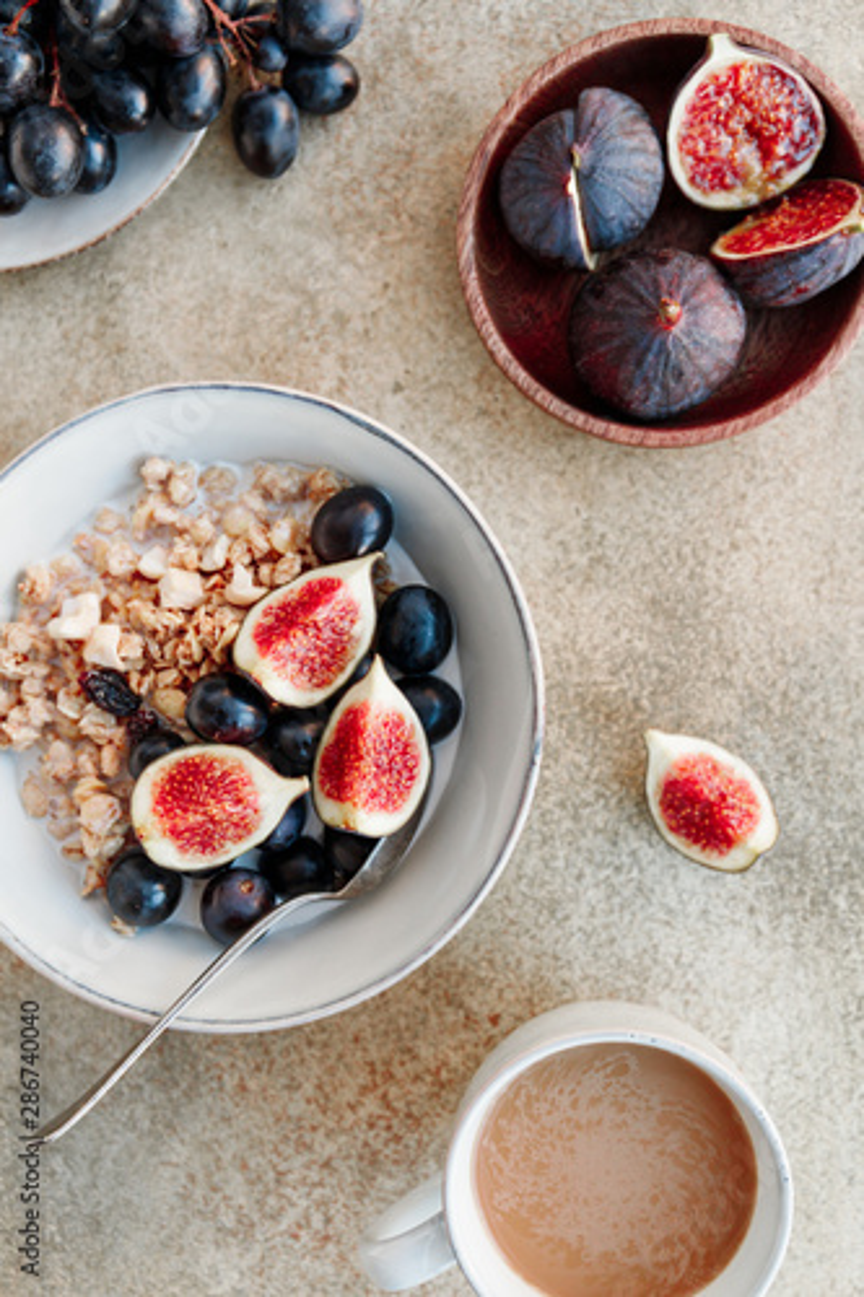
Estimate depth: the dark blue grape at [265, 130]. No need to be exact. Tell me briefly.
Looks like 496 millimeters.
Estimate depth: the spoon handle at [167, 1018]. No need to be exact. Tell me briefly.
Looks like 468 millimeters.
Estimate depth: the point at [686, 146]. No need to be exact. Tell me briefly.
Looks like 496 millimeters.
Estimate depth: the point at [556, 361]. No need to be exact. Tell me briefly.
Looks like 508 millimeters.
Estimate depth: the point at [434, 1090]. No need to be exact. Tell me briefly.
Looks like 518 millimeters.
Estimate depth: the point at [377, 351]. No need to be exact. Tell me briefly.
Looks like 518 millimeters.
